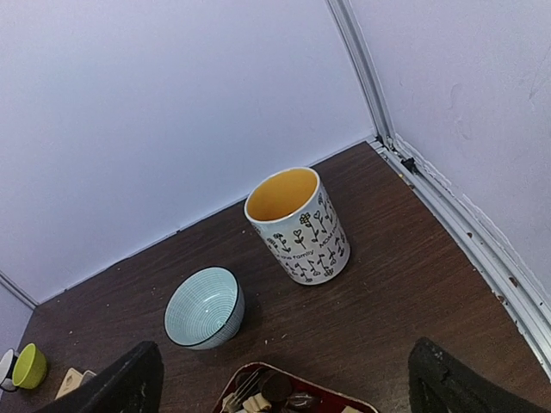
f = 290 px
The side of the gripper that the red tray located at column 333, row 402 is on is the right.
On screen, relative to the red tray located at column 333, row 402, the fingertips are higher.
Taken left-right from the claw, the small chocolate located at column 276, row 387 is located 5 millimetres left.
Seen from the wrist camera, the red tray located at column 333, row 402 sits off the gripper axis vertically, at 169 millimetres down.
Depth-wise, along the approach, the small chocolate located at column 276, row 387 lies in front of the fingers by 90 millimetres.
